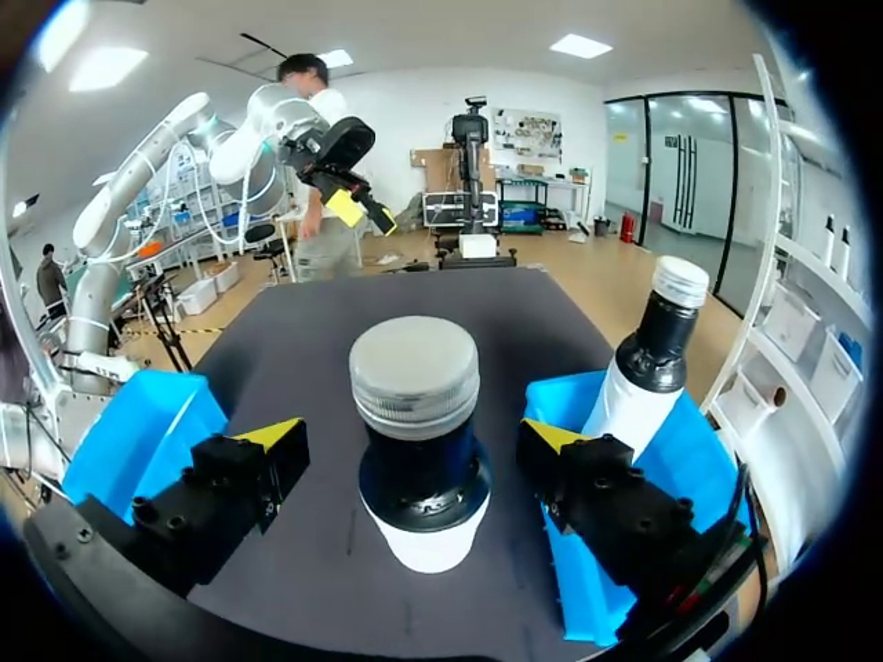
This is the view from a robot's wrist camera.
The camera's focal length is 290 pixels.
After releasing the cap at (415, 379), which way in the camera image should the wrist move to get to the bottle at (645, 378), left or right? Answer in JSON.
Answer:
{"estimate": "right"}
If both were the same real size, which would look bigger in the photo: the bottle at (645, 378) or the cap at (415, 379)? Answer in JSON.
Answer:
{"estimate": "the cap"}
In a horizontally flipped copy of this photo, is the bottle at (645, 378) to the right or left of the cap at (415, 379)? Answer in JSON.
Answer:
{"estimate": "left"}
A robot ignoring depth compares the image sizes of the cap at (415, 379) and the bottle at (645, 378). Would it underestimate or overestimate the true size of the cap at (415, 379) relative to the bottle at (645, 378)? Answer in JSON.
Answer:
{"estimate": "overestimate"}
